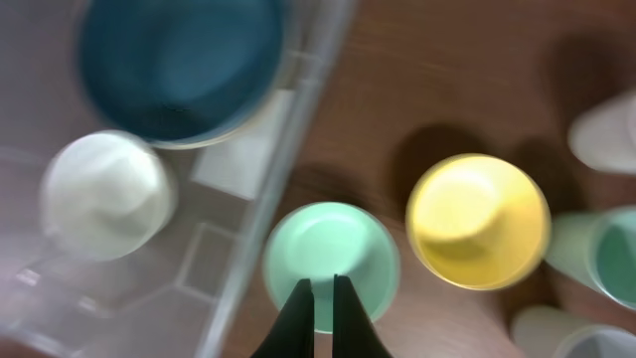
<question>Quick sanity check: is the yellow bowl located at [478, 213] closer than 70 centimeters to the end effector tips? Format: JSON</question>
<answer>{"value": true}</answer>
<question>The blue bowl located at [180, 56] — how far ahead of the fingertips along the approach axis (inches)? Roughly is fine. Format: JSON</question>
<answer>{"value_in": 11}</answer>
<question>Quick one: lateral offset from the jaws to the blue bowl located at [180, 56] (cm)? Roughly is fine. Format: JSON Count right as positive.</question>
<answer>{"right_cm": -14}</answer>
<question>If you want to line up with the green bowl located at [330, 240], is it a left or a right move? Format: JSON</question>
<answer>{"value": "right"}</answer>
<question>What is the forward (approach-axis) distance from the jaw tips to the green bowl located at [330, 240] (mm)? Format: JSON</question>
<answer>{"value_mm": 211}</answer>
